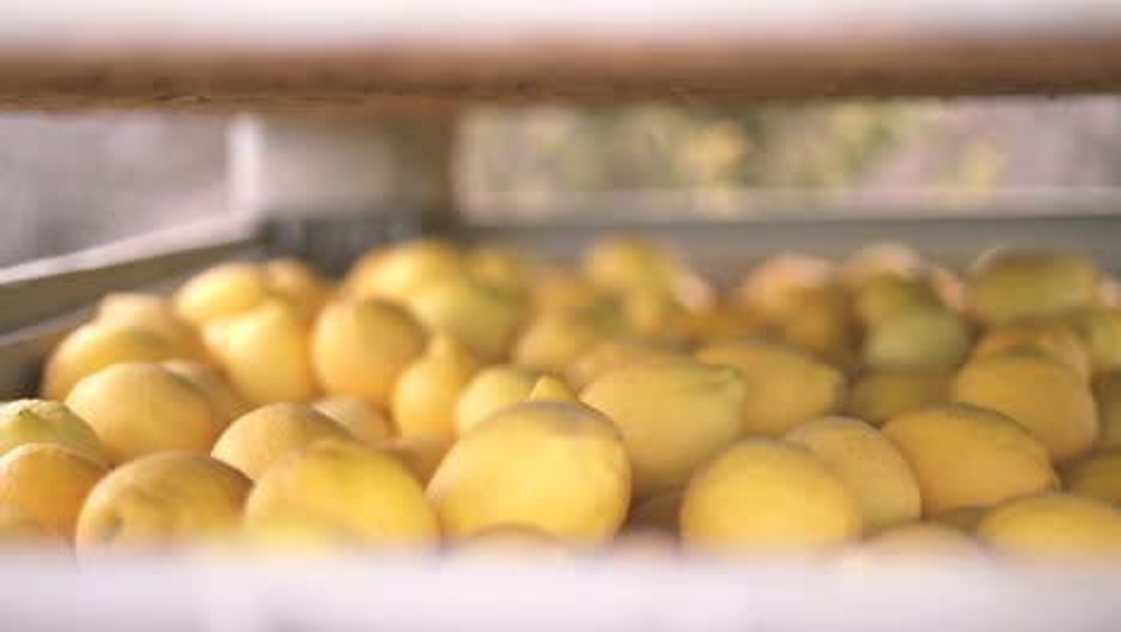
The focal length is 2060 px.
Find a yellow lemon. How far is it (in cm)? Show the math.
Position in the image: (535, 475)
Edge pixels: (429, 482), (628, 468)
Span in the image = √((628 − 429)² + (482 − 468)²) = 199 px
Physical span ≈ 7.2 cm
Depth = focal length × physical span ÷ span in the image = 2060 × 7.2 ÷ 199 = 74.5 cm
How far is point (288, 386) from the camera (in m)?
0.923
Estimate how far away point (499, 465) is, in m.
0.743
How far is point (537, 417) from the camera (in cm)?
75.1
